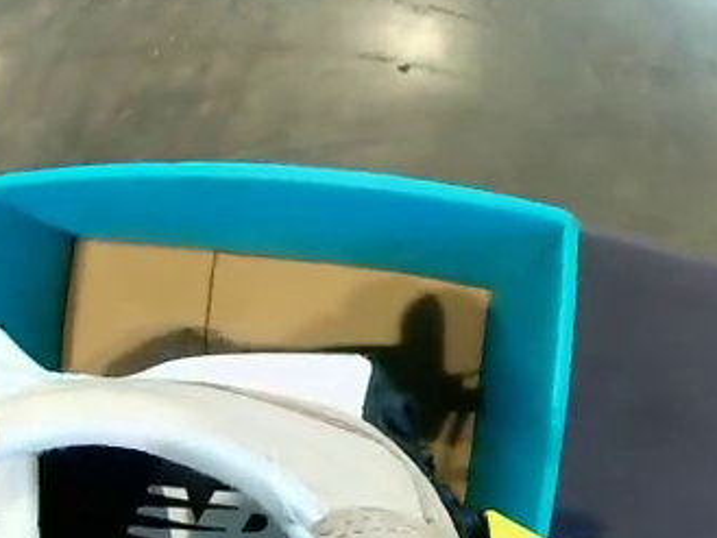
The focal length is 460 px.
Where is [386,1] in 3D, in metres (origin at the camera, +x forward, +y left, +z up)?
(1.293, -0.043, 0.862)

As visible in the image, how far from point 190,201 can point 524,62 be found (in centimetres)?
130.8

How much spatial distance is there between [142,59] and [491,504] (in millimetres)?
1545

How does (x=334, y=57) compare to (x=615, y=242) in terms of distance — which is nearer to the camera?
(x=615, y=242)

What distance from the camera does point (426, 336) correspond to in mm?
330

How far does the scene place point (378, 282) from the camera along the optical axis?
13.28 inches

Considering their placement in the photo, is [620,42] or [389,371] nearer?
[389,371]

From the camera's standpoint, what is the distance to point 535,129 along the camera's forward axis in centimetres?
120.5

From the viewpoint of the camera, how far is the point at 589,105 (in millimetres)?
1225

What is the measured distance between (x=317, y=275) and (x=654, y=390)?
30.1cm

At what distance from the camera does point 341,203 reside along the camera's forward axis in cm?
22.7

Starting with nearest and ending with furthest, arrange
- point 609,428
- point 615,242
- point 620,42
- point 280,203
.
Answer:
point 280,203 < point 609,428 < point 615,242 < point 620,42

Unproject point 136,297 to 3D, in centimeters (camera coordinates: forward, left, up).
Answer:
(34.0, 18.1, -1.6)

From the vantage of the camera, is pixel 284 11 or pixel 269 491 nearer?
pixel 269 491

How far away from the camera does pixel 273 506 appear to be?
70mm

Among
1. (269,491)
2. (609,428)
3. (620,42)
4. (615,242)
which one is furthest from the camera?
(620,42)

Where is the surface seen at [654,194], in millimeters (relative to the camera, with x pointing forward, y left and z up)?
(1170, -871, 260)

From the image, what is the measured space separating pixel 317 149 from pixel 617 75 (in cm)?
99.2

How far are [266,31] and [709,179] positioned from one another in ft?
4.90

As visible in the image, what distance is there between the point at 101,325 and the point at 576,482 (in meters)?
0.42

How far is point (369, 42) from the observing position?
1.26 metres

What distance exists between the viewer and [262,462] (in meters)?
0.07

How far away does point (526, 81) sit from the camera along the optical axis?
4.060 feet
